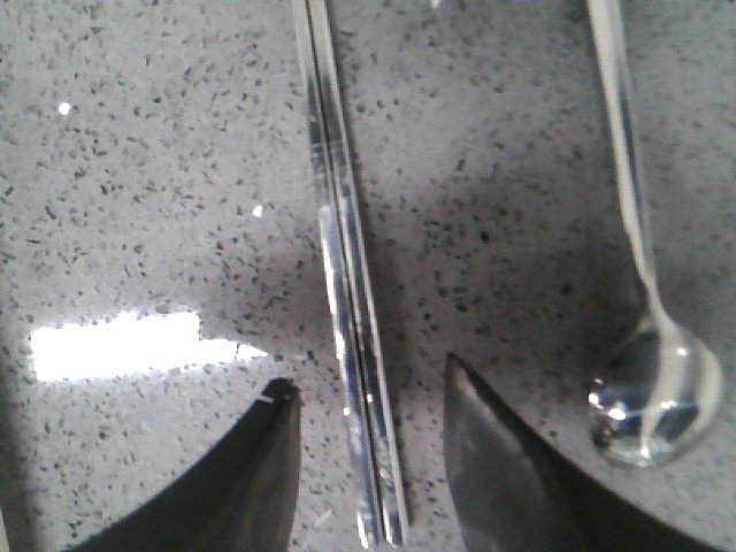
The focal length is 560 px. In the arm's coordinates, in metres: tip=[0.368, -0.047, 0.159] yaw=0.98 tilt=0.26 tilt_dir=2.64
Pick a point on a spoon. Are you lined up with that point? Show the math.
Spoon: pixel (656, 399)
Going straight down, the gripper lands at: (381, 361)
Gap right in the picture ≈ 0.077 m
Gap up in the picture ≈ -0.012 m
Picture right, in the arm's axes = (cos(yaw), sin(yaw)) = (cos(0.98), sin(0.98)) = (0.557, 0.830)
Picture up, in the arm's axes = (-sin(yaw), cos(yaw)) = (-0.830, 0.557)
Move = gap right * picture right + gap up * picture up = 0.077 * (0.557, 0.830) + (-0.012) * (-0.830, 0.557) = (0.053, 0.057) m
New position = tip + move = (0.368, -0.047) + (0.053, 0.057) = (0.421, 0.010) m
Distance to move = sqrt(0.053^2 + 0.057^2) = 0.078 m
Lined up (within 0.02 m)? 0.078 >= 0.02, so no
